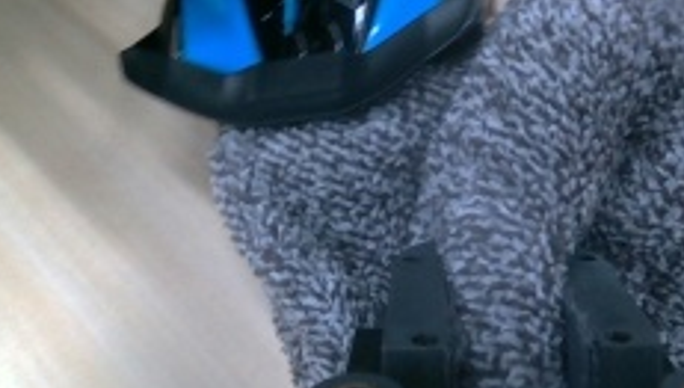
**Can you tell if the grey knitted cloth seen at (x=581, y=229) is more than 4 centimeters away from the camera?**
Yep

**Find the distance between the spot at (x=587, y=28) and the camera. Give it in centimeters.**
Approximately 9 centimeters

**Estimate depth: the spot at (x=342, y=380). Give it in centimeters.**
Approximately 7 centimeters

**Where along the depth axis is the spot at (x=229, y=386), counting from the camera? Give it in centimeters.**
Approximately 13 centimeters

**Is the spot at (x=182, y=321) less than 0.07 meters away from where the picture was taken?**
Nope

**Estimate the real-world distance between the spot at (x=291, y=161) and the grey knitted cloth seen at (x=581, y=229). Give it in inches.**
Approximately 2 inches

